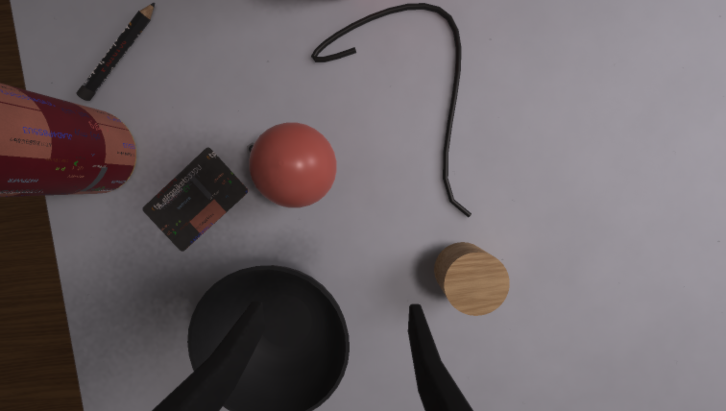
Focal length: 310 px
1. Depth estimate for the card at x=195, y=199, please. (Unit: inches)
11.3 in
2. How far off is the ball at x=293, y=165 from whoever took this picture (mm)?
215 mm
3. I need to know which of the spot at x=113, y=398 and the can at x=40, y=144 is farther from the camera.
The spot at x=113, y=398
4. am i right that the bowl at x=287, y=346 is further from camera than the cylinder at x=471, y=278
Yes
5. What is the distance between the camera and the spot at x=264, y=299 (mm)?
286 mm
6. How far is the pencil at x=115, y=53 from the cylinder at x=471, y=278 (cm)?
35.2 cm
